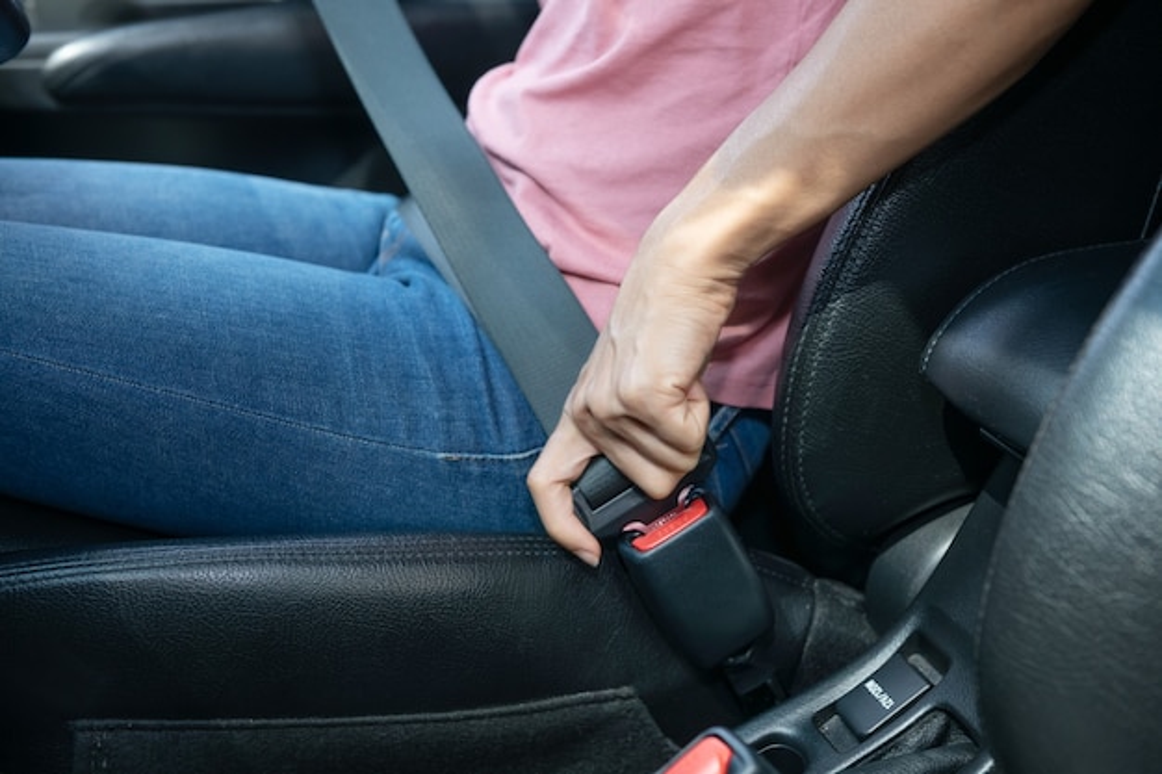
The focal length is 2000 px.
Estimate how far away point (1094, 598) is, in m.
0.62
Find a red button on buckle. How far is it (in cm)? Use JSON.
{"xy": [671, 526], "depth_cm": 83.2}
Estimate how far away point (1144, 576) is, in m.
0.62
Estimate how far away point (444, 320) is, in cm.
90.2
